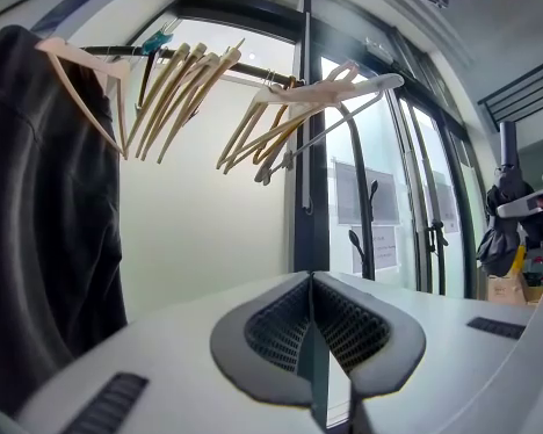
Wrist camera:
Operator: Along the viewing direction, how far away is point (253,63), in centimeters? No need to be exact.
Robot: Its depth is about 77cm.
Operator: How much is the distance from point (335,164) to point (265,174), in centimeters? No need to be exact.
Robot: 44cm
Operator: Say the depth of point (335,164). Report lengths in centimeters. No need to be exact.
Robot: Estimated at 76cm.
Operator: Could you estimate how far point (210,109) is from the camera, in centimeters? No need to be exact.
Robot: Roughly 68cm from the viewpoint.
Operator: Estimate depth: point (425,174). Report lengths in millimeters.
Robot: Somewhere near 875mm.
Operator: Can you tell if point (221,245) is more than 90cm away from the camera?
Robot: no
